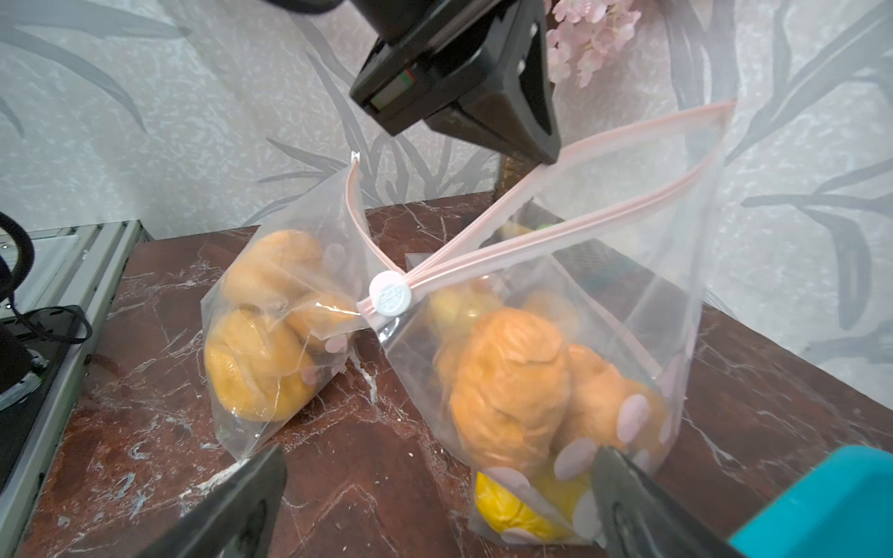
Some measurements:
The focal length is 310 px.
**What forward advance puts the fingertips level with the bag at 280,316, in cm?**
11.7 centimeters

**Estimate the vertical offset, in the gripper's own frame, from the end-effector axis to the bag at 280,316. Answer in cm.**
2.7 centimeters down

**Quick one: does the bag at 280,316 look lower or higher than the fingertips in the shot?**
higher

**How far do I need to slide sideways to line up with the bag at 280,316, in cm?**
10.7 centimeters to the left

